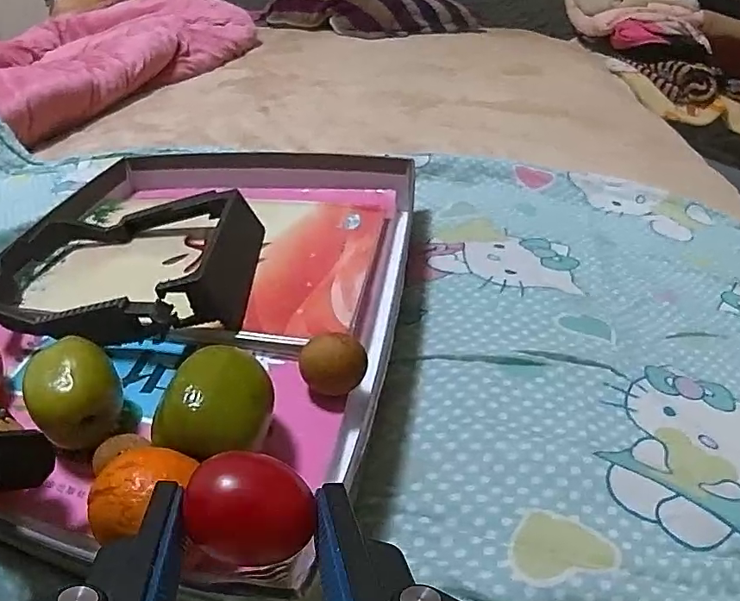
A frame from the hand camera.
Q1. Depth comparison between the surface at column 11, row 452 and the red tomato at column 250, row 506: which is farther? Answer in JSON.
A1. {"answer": "surface at column 11, row 452"}

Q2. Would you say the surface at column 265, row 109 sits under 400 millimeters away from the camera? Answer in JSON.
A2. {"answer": false}

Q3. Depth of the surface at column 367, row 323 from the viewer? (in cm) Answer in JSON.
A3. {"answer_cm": 24.1}

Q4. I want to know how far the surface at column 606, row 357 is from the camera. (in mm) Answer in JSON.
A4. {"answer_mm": 231}

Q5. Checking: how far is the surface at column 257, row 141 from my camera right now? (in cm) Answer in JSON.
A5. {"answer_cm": 49.8}

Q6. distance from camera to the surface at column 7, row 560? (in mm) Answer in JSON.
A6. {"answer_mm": 137}

